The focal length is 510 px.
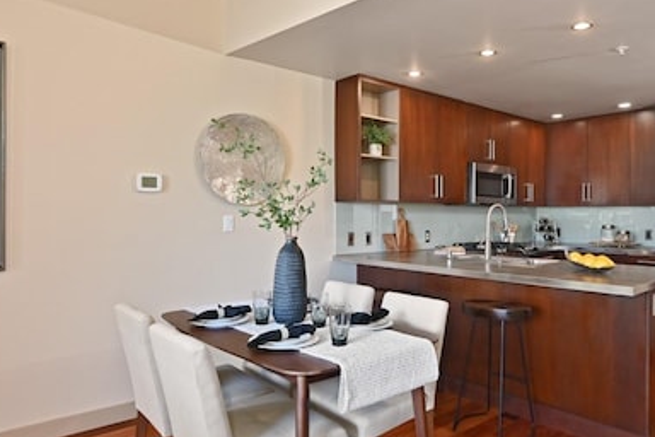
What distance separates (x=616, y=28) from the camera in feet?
9.25

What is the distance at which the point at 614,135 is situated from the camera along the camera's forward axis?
5.19 meters

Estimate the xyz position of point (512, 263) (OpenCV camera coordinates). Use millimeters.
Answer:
(1327, 322, 3528)

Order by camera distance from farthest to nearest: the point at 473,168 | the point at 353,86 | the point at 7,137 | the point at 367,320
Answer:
the point at 473,168 → the point at 353,86 → the point at 7,137 → the point at 367,320

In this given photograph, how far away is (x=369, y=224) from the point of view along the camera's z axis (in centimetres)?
444

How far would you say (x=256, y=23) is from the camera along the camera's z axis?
10.8 feet

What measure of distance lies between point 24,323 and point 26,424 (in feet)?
1.78

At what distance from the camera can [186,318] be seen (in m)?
2.55

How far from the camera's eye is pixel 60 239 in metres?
3.06

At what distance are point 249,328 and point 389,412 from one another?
27.9 inches

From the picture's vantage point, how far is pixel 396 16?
278 cm

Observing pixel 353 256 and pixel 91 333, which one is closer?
pixel 91 333

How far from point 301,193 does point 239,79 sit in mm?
956

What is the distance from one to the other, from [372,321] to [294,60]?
85.5 inches

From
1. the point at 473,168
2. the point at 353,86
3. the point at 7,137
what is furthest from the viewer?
the point at 473,168

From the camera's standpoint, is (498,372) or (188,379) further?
(498,372)

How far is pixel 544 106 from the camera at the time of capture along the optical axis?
493 cm

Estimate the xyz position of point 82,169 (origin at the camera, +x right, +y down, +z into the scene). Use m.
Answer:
(-1.38, -0.28, 3.12)

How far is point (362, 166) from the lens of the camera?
4291 millimetres

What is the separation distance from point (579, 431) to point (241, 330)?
200cm

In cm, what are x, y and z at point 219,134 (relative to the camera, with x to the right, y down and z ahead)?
(-72, -58, 361)

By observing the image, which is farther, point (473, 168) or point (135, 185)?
point (473, 168)

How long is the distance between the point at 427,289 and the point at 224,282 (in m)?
1.42
